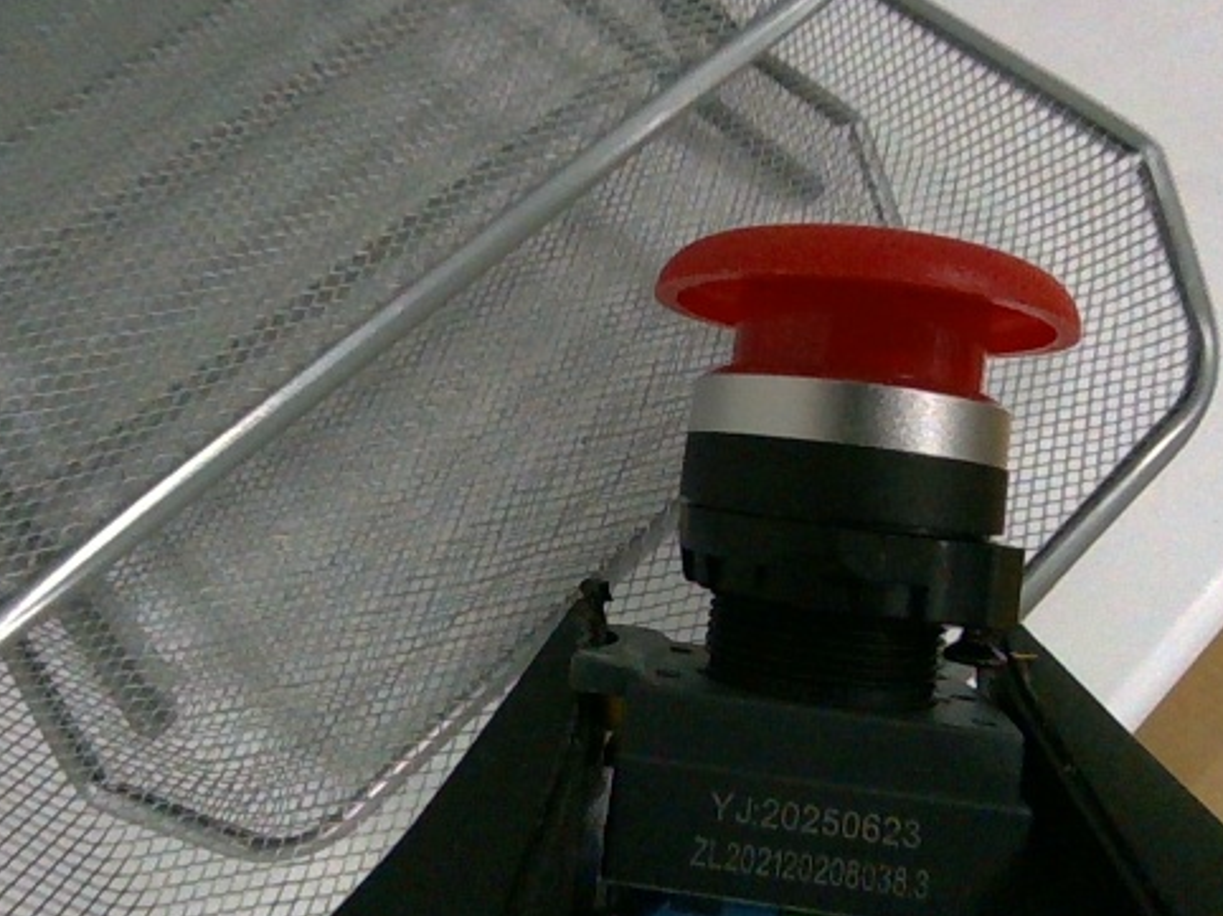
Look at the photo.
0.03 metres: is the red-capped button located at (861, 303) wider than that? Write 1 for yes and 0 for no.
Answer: 0
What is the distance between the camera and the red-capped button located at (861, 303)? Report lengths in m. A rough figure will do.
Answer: I'd estimate 0.08 metres.
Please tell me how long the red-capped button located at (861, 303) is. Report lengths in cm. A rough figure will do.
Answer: close to 4 centimetres
